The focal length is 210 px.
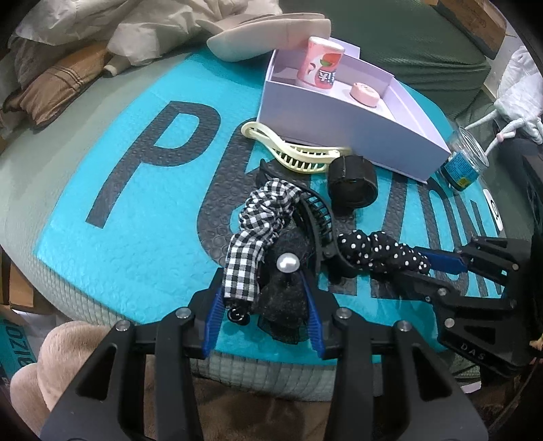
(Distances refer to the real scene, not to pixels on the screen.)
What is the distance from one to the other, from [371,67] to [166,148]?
14.02 inches

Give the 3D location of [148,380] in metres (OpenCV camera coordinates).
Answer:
(-0.080, 0.111, 0.094)

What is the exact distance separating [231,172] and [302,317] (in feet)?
0.409

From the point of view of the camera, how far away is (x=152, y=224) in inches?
5.39

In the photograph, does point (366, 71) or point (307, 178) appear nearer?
point (307, 178)

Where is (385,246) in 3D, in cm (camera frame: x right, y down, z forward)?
(8.7, 2.0, 13.4)

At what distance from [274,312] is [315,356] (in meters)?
0.051

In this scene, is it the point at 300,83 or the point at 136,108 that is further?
the point at 300,83

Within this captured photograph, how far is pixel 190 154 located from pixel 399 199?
21.2 centimetres

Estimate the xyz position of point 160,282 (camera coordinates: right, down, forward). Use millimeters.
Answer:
(-69, 41, 120)

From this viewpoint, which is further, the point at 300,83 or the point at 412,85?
the point at 412,85

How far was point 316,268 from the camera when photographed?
0.396 feet

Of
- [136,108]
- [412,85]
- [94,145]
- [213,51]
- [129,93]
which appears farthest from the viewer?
[412,85]

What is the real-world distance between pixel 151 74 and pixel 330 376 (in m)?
0.456

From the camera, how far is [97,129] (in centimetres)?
18.1

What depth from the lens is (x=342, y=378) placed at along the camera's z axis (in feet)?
0.151

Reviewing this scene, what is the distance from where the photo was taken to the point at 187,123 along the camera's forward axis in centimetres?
19.2

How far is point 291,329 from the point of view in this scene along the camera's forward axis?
0.324 feet

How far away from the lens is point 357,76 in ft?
0.936

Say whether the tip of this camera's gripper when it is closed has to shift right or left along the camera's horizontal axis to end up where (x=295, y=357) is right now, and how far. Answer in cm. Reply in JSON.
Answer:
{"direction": "right", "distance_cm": 1.9}

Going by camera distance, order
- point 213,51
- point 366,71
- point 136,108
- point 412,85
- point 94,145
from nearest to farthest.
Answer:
point 94,145 → point 136,108 → point 213,51 → point 366,71 → point 412,85

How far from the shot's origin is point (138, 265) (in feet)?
0.398

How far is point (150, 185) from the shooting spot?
0.151 meters

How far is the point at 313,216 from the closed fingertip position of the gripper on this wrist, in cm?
4.9

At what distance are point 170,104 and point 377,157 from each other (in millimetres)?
244

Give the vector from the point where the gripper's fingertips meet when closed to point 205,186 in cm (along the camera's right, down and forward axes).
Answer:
(-4.7, -6.0, 2.9)

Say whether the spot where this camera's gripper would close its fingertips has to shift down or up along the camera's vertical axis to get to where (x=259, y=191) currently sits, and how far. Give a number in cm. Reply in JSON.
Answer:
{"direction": "up", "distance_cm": 5.2}
